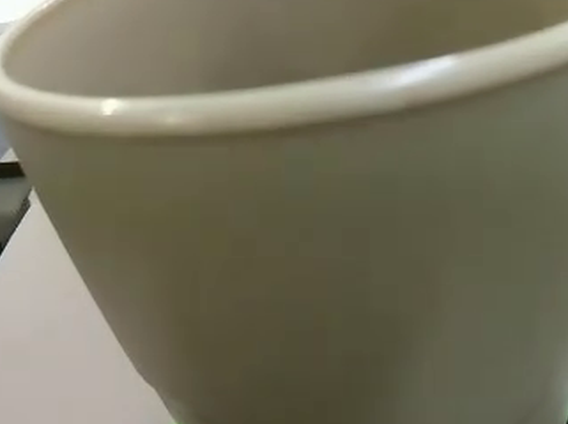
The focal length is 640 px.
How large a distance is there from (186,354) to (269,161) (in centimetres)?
2.8

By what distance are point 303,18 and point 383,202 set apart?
0.228 ft

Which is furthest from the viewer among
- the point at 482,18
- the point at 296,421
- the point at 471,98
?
the point at 482,18

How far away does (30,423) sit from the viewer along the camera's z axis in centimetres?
22.8

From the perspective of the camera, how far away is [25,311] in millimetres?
277

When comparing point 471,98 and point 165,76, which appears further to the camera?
point 165,76

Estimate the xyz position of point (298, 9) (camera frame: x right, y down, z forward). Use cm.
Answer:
(0.2, -3.5, 10.8)

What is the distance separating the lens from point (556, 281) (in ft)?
0.20

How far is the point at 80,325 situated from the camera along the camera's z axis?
0.27m

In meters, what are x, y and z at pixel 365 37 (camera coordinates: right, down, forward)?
(0.014, -0.031, 0.109)

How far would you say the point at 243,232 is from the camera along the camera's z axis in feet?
0.17

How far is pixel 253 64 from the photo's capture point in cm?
10.9

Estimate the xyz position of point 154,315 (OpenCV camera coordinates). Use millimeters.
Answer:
(-13, 10, 62)

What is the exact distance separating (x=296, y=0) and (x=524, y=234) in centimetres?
6.9

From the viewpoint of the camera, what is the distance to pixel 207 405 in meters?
0.07

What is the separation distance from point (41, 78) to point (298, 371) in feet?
0.16

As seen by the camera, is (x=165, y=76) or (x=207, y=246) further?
(x=165, y=76)

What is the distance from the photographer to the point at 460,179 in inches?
1.86

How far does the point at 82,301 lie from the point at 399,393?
24.3 centimetres

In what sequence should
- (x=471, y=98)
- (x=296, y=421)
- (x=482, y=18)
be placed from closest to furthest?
(x=471, y=98), (x=296, y=421), (x=482, y=18)

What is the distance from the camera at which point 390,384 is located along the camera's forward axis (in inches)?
2.44

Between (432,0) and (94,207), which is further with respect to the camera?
(432,0)

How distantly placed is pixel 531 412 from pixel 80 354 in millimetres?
218
